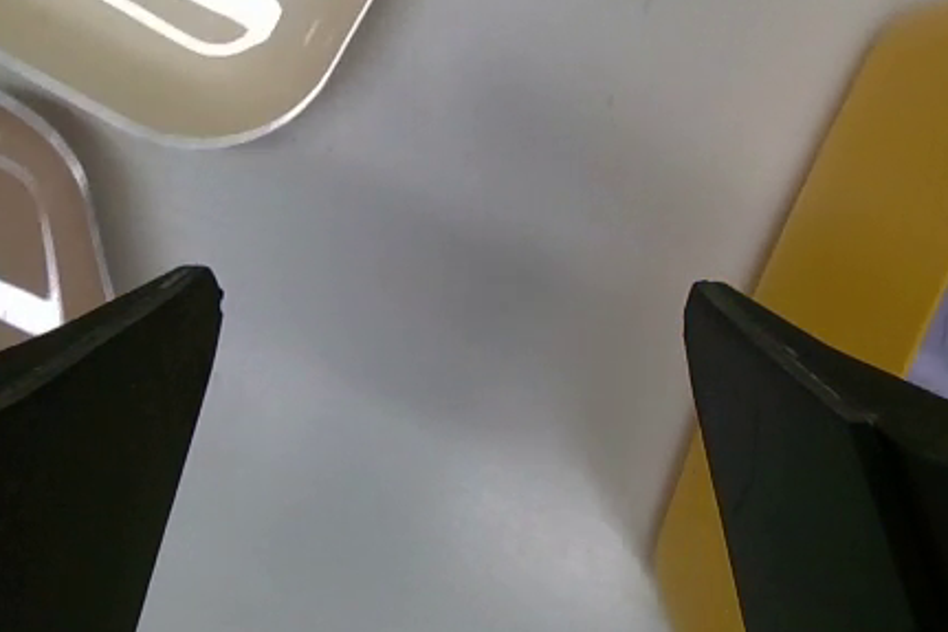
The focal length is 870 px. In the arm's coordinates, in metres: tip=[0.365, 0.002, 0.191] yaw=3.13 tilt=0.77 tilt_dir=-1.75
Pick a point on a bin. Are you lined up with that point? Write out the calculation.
Bin: at (876, 164)
Going straight down, the gripper lands at: (393, 179)
Gap right in the picture ≈ 0.155 m
Gap up in the picture ≈ 0.010 m
Picture right, in the arm's axes = (cos(yaw), sin(yaw)) = (cos(3.13), sin(3.13)) = (-1.000, 0.012)
Picture up, in the arm's axes = (-sin(yaw), cos(yaw)) = (-0.012, -1.000)
Move = gap right × picture right + gap up × picture up = 0.155 × (-1.000, 0.012) + 0.010 × (-0.012, -1.000) = (-0.155, -0.008) m
Target = tip + move = (0.365, 0.002) + (-0.155, -0.008) = (0.210, -0.006) m
Length of the move = √((-0.155)² + (-0.008)²) = 0.155 m
Lined up (within 0.02 m)? 0.155 ≥ 0.02, so no
